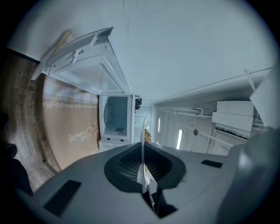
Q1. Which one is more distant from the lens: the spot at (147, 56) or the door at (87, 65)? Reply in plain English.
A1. Of the spot at (147, 56) and the door at (87, 65), the camera is farther from the spot at (147, 56).

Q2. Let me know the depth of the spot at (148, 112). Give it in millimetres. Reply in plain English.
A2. From the viewpoint of this photo, the spot at (148, 112) is 6257 millimetres away.

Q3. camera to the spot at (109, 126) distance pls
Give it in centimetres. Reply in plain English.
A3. From the lens, the spot at (109, 126) is about 47.2 centimetres away.

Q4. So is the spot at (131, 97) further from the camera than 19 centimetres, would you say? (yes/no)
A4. yes

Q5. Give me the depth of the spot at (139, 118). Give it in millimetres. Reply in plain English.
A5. The spot at (139, 118) sits 6334 millimetres from the camera.

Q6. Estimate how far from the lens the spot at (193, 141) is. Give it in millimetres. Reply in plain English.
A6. From where the picture was taken, the spot at (193, 141) is about 2465 millimetres away.

